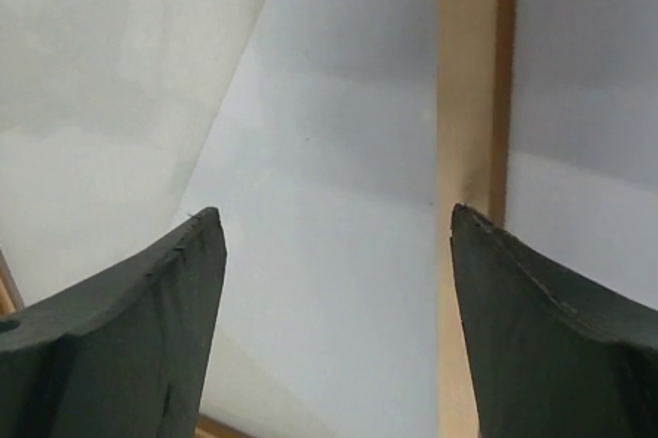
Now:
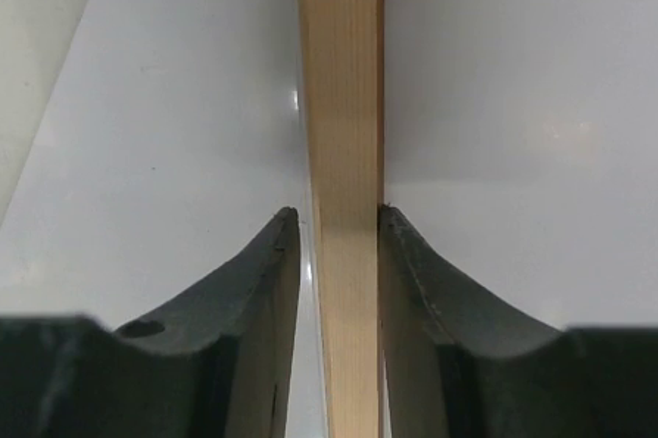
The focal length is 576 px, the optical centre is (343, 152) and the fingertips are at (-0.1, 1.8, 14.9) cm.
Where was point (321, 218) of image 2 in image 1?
[443, 198]
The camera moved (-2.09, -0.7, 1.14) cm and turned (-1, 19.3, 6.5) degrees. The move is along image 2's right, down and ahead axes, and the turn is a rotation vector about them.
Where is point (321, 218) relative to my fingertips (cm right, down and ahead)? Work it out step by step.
Same point in image 1: (443, 198)
Lens distortion: small
With the camera's turn undone = (443, 198) rotated by (1, -19.3, -6.5) degrees = (252, 187)
Parallax in x = 252 - 321 = -69 px
Pixels from centre = 252 - 343 = -91 px
Depth = (focal length * move right - pixels from centre * move ahead) / parallax = (576 * (-2.09) - (-91) * 1.14) / (-69) = (-1203.84 - (-103.74)) / (-69) = -1100.1 / (-69) = 15.9 cm
Right of the camera = (x - centre x) * depth / focal length = (321 - 343) * 15.9 / 576 = -0.6 cm
Down from the camera = (y - centre y) * depth / focal length = (218 - 152) * 15.9 / 576 = 1.8 cm
Offset = (right, down, depth) - fingertips = (-0.6, 1.8, 15.9) - (-0.1, 1.8, 14.9) = (-0.5, 0.0, 1.0) cm
Between the fingers? maybe
